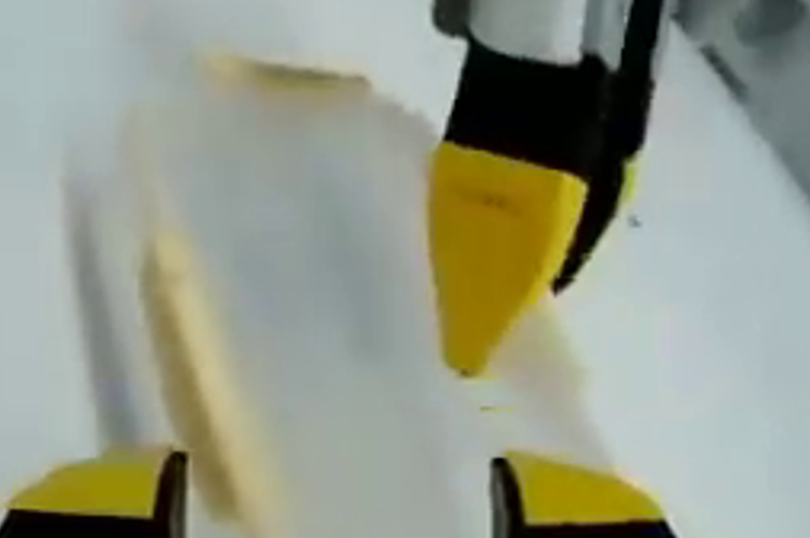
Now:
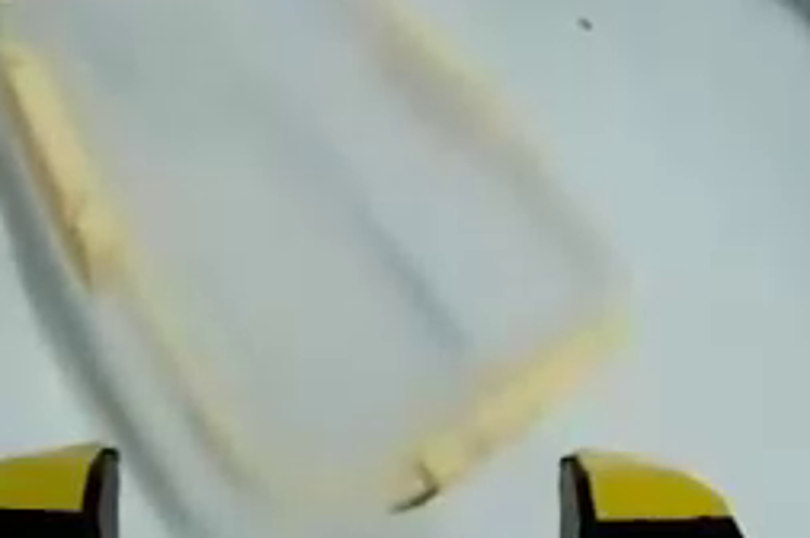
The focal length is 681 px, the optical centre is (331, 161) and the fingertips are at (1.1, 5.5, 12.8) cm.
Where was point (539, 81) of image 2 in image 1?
[590, 283]
